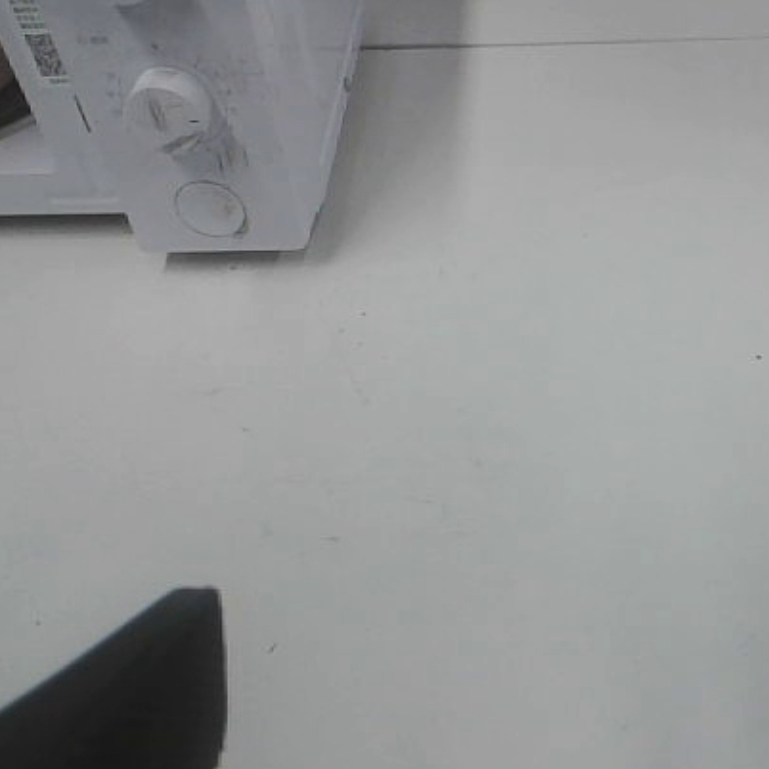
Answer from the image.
Q1. Looking at this frame, how far are the fingertips from the microwave at (268,81)?
A1. I estimate 0.393 m.

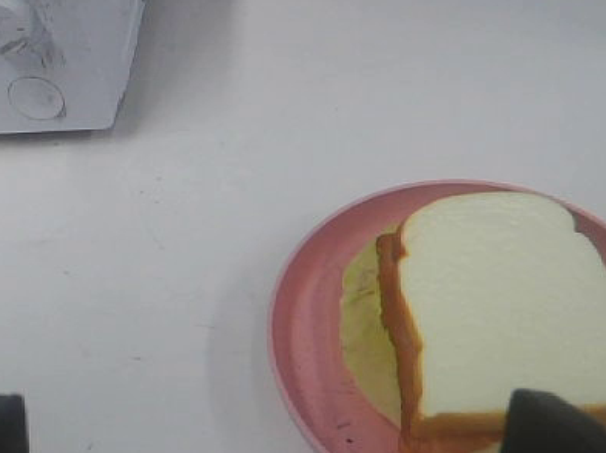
Q2. Looking at this frame, how far are the fingertips from the sandwich at (521,312)?
A2. I estimate 0.274 m.

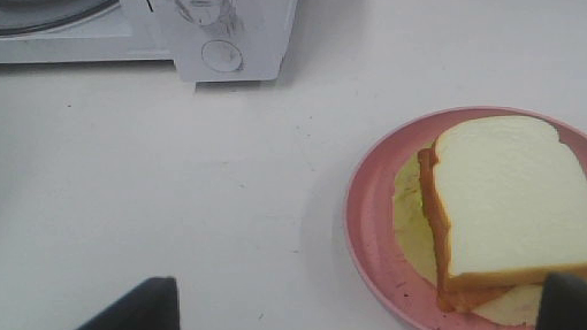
Q3. Looking at this frame, how far are the fingertips from the sandwich at (519,207)?
A3. I estimate 0.274 m.

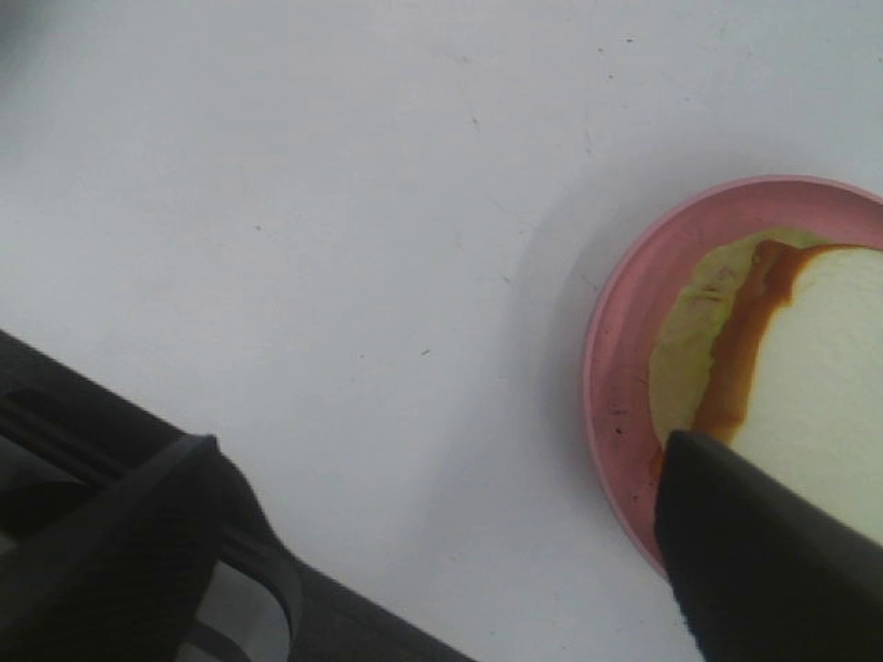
Q4. Looking at this frame, how far are the fingertips from the pink plate at (621,346)?
A4. I estimate 0.236 m.

